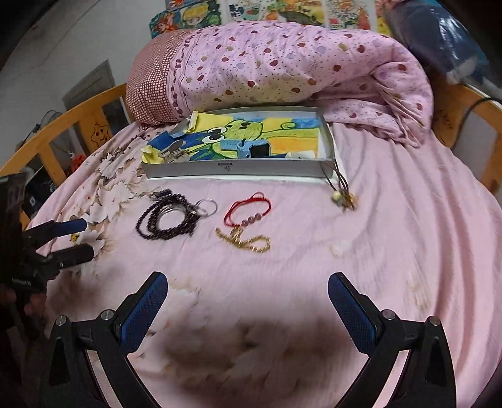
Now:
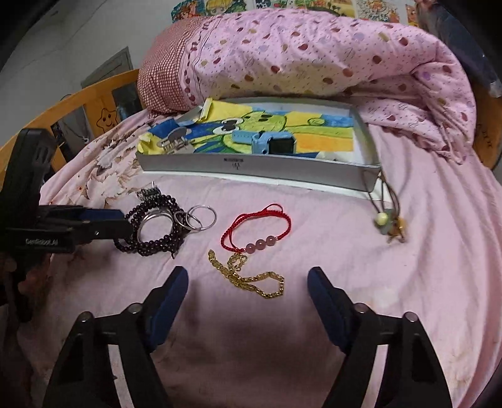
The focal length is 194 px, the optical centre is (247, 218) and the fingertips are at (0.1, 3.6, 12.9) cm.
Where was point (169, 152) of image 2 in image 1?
[169, 161]
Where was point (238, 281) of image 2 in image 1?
[239, 244]
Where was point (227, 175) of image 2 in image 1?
[221, 176]
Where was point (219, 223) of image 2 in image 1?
[220, 210]
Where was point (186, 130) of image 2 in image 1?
[182, 142]
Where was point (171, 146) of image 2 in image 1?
[170, 156]
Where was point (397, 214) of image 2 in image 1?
[347, 192]
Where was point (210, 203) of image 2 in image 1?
[212, 197]
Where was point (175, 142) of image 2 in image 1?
[174, 152]
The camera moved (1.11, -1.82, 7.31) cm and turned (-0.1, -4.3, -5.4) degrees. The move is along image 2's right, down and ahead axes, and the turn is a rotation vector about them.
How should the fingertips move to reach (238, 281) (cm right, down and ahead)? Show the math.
Same point in image 1: (239, 244)
Lens distortion: small
Corrected for the turn = (239, 244) rotated by (0.1, 4.3, 5.4) degrees = (251, 243)
Shift in y = 243 - 281 = -38 px
Pixels from centre = 243 - 218 = 25 px
Depth = (focal length · move down - pixels from centre · move ahead) / shift = (194 · (-1.82) - 25 · 7.31) / (-38) = (-353.08 - 182.75) / (-38) = -535.83 / (-38) = 14.1 cm
Right of the camera = (x - centre x) · depth / focal length = (238 - 247) · 14.1 / 194 = -0.7 cm
Down from the camera = (y - centre y) · depth / focal length = (281 - 218) · 14.1 / 194 = 4.6 cm
From the fingertips = (right, down, depth) - fingertips = (-0.7, 4.6, 14.1) - (0.1, 3.6, 12.9) = (-0.8, 1.0, 1.2) cm
Would closing now pinch that exact spot? maybe
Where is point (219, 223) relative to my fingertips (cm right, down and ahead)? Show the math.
Same point in image 1: (220, 210)
Lens distortion: small
Corrected for the turn = (220, 210) rotated by (0.1, 4.3, 5.4) degrees = (236, 208)
Shift in x = 236 - 219 = 17 px
Pixels from centre = 236 - 247 = -11 px
Depth = (focal length · move right - pixels from centre · move ahead) / shift = (194 · 1.11 - (-11) · 7.31) / 17 = (215.34 - (-80.41)) / 17 = 295.75 / 17 = 17.4 cm
Right of the camera = (x - centre x) · depth / focal length = (219 - 247) · 17.4 / 194 = -2.5 cm
Down from the camera = (y - centre y) · depth / focal length = (223 - 218) · 17.4 / 194 = 0.4 cm
From the fingertips = (right, down, depth) - fingertips = (-2.5, 0.4, 17.4) - (0.1, 3.6, 12.9) = (-2.6, -3.2, 4.5) cm
Would closing now pinch that exact spot? no
